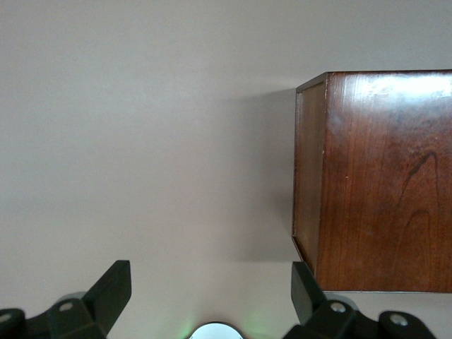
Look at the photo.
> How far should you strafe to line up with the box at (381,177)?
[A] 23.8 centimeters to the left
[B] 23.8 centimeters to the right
B
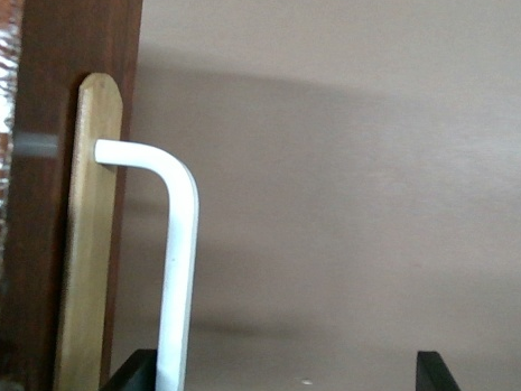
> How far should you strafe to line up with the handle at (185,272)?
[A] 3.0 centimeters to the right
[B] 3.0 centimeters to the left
B
